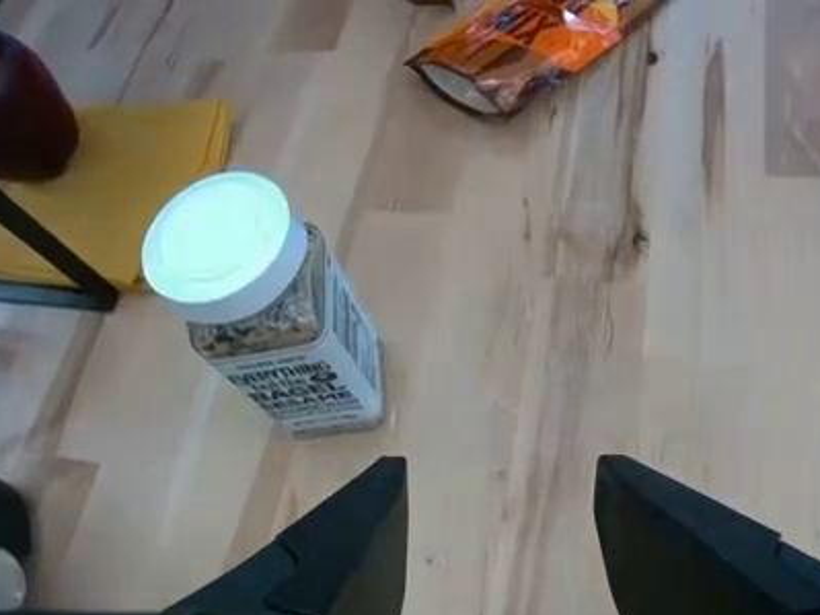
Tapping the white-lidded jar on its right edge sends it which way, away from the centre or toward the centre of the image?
away from the centre
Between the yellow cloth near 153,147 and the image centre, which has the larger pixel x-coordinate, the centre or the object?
the centre
